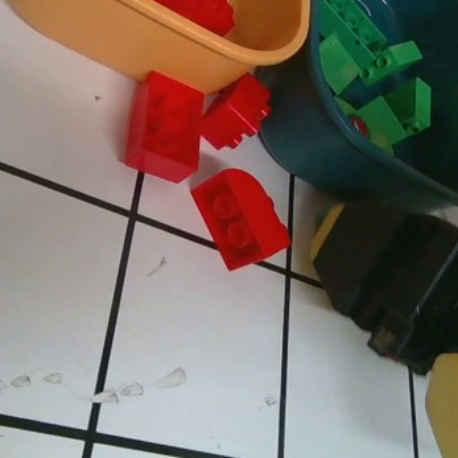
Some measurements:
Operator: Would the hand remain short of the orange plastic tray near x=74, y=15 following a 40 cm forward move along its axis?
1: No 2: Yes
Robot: 1
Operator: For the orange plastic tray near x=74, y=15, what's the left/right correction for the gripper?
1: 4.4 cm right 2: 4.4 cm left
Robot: 2
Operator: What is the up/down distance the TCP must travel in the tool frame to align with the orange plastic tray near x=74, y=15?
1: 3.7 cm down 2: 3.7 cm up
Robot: 2
